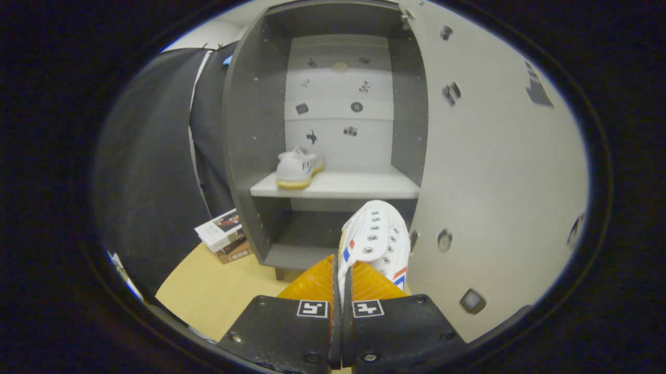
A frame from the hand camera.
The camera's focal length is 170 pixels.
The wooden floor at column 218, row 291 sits 12.1 in from the camera.
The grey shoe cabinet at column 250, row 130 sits 11.7 in from the camera.
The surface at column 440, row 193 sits 9.1 in from the camera.
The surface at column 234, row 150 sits 10.2 in from the camera.
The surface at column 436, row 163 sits 9.4 in from the camera.
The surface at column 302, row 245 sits 16.1 in from the camera.
